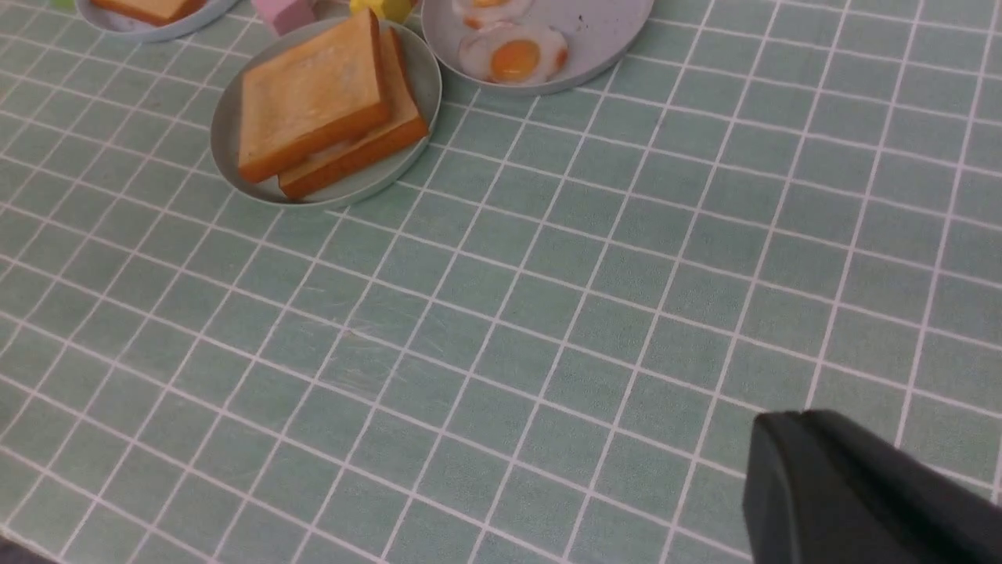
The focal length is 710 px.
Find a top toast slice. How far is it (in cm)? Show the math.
Position in the image: (315, 103)
Opposite edges: (240, 137), (381, 62)
Size in the image = √((381 - 240)² + (137 - 62)²) = 160 px
Real size ≈ 11.3 cm
Distance = focal length · real size / size in the image = 710 · 11.3 / 160 = 50.1 cm
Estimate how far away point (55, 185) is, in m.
0.593
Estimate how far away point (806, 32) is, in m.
0.527
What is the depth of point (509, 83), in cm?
54.2
